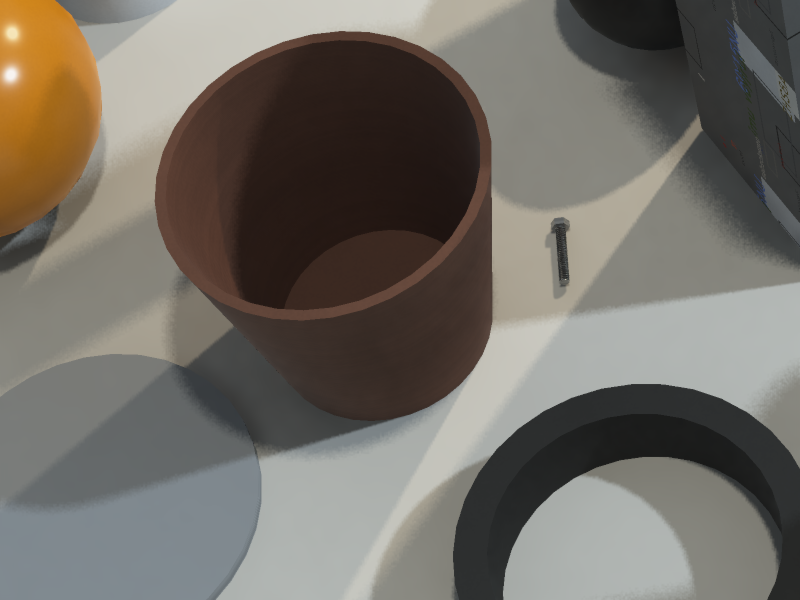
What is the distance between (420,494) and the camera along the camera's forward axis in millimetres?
800

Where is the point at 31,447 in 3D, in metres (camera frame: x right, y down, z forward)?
(-0.104, 0.041, 0.828)

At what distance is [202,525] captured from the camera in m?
0.804

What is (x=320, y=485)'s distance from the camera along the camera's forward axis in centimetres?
80.8

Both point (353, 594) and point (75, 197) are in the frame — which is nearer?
point (353, 594)

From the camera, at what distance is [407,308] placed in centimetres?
75.2

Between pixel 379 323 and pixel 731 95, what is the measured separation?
11.9 centimetres

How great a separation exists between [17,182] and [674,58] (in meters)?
0.194

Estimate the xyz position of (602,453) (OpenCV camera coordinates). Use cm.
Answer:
(5.4, 4.1, 78.8)

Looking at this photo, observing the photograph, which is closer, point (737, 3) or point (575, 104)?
point (737, 3)

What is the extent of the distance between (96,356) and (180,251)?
8.8 centimetres

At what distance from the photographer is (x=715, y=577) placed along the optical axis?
77.0cm

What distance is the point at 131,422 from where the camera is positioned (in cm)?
82.6

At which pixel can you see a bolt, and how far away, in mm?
(561,244), 828 mm

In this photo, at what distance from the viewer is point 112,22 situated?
907 millimetres

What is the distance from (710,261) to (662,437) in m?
0.063

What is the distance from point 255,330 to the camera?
763 millimetres
